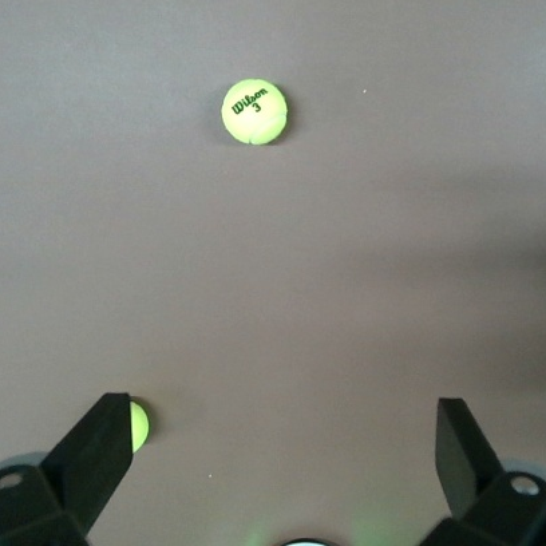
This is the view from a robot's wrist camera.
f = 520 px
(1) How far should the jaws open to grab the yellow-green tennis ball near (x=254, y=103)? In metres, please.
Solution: 0.068 metres
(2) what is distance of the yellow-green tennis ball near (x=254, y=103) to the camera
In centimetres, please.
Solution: 52.6 centimetres
